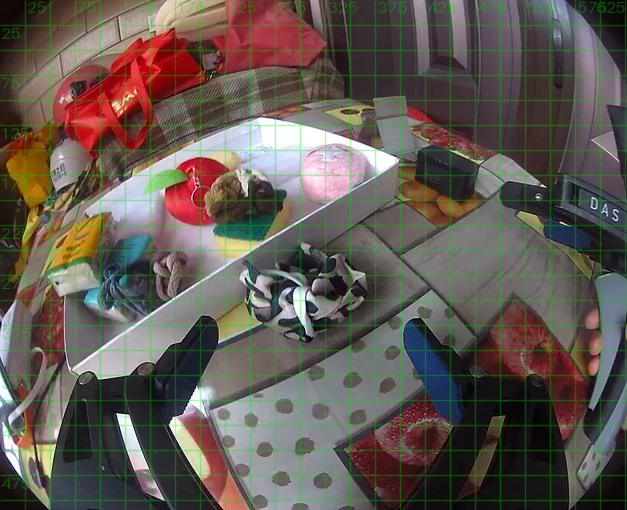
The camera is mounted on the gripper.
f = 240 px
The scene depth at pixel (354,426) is 9.9 centimetres.
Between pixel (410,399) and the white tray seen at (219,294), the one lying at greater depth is the white tray seen at (219,294).
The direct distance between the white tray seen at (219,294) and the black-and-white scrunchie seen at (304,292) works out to 5.4 centimetres.
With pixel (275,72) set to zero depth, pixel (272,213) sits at -32.3 centimetres.
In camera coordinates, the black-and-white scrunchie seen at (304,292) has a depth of 11.1 centimetres.
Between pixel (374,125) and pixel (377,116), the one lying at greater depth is pixel (374,125).
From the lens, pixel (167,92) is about 42.8 centimetres away.
